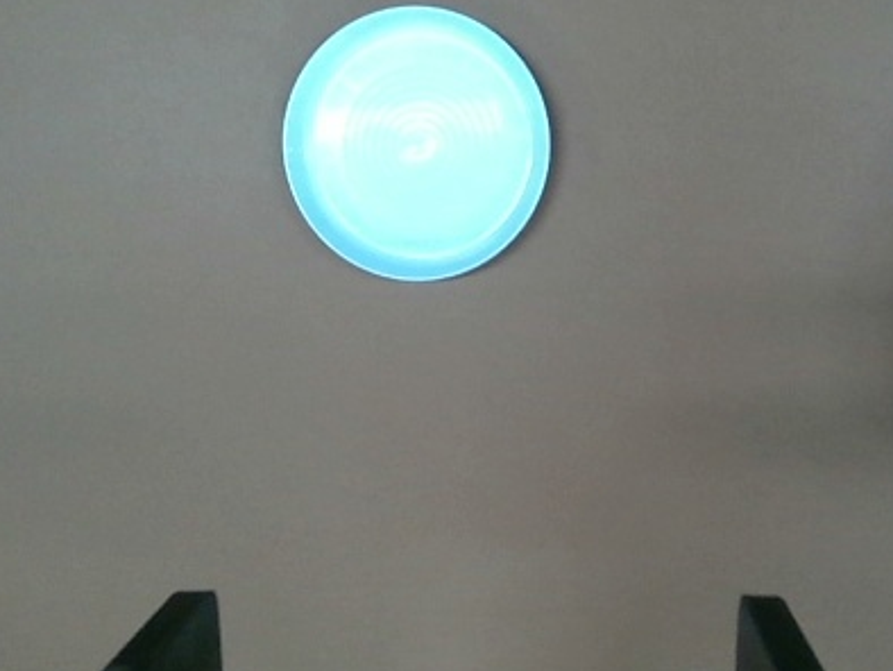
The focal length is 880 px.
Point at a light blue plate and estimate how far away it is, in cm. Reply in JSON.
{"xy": [418, 139], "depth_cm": 61.0}
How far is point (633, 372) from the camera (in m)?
0.631
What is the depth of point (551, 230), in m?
0.620
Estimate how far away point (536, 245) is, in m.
0.623
